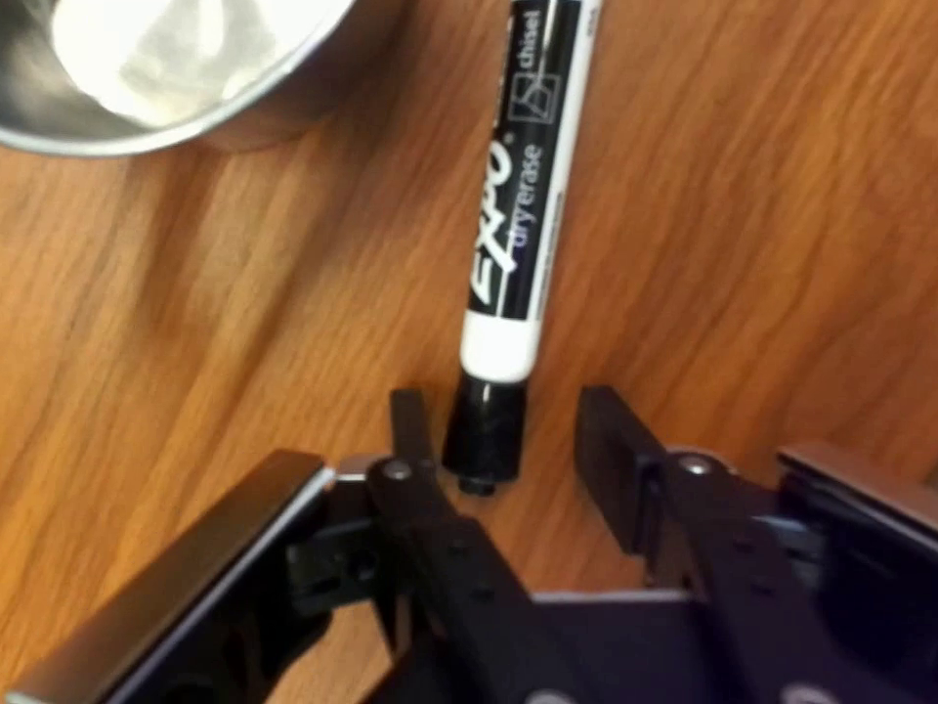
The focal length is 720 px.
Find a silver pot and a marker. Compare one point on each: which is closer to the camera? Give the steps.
Silver pot: pixel (268, 82), depth: about 9.5 cm
Marker: pixel (527, 166), depth: about 14.6 cm
Comparison: 9.5 < 14.6
Closer to the camera: silver pot
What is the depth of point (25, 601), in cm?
19.6
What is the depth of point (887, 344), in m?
0.16
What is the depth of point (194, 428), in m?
0.18
